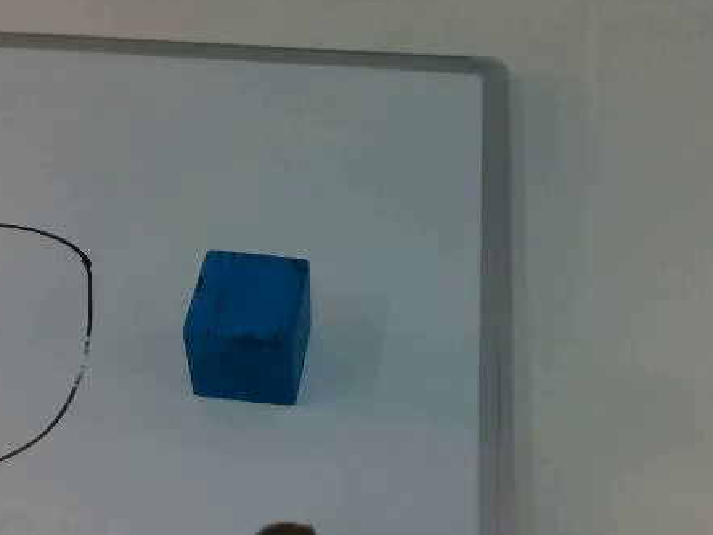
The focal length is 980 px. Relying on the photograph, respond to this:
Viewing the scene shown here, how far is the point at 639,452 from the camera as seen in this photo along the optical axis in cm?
44.4

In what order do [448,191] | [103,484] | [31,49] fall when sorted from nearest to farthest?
[103,484]
[448,191]
[31,49]

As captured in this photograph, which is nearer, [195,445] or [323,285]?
[195,445]

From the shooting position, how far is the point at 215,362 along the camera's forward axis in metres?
0.44

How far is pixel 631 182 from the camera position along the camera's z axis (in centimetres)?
57.4

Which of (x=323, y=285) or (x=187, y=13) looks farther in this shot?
(x=187, y=13)

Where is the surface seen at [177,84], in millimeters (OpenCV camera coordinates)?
(-113, -115, 630)

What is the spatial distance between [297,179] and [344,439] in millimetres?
182

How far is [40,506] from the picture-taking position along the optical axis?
1.379ft

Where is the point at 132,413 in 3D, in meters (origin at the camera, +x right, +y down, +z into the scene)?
(-0.104, 0.068, 0.454)

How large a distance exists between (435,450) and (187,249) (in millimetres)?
181

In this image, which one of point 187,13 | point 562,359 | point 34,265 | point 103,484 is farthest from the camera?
point 187,13

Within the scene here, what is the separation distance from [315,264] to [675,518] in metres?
0.22

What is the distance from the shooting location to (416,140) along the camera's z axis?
0.59 meters

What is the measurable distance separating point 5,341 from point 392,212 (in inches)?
8.43

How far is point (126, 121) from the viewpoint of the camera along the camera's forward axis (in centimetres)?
60.5

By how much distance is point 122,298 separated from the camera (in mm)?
504

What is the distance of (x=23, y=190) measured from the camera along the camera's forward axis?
56.1cm

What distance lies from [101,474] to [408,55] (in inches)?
13.76

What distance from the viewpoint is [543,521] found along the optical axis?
1.375 feet

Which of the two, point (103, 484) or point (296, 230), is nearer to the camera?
point (103, 484)

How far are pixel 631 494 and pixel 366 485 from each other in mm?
117

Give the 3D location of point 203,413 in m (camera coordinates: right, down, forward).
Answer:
(-0.072, 0.068, 0.454)
